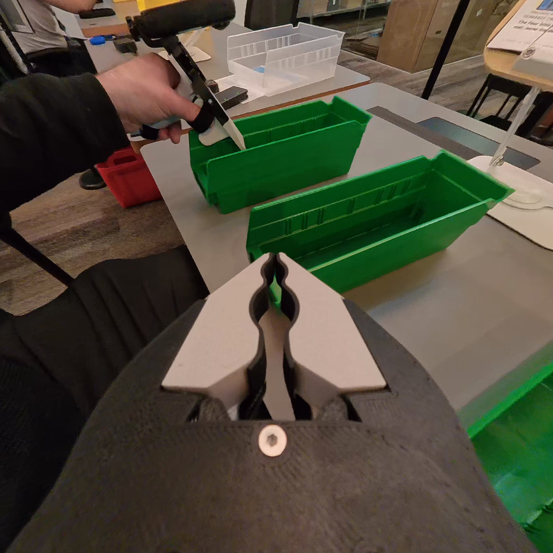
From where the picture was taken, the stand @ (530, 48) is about 12.0 inches away.
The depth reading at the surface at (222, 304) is 3.6 inches.
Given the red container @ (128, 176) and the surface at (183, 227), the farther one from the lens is the red container @ (128, 176).
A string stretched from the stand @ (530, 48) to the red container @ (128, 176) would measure 61.6 inches.
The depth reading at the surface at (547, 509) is 7.5 inches.
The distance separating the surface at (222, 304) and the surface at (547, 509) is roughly 12.4 inches.
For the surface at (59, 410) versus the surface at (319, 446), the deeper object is the surface at (59, 410).
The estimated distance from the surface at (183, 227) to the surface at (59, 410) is 10.9 inches.
